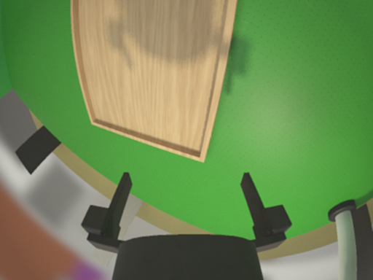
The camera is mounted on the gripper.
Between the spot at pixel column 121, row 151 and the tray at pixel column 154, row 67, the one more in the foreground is the tray at pixel column 154, row 67.
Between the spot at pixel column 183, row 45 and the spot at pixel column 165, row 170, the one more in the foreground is the spot at pixel column 183, row 45.
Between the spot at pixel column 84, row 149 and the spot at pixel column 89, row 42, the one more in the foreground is the spot at pixel column 89, row 42.
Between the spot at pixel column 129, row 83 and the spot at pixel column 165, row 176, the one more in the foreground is the spot at pixel column 129, row 83.
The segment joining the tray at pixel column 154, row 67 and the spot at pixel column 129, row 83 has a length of 52 mm.
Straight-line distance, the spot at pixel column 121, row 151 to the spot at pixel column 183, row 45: 284 mm.
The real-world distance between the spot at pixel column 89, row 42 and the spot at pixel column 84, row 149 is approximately 380 mm.
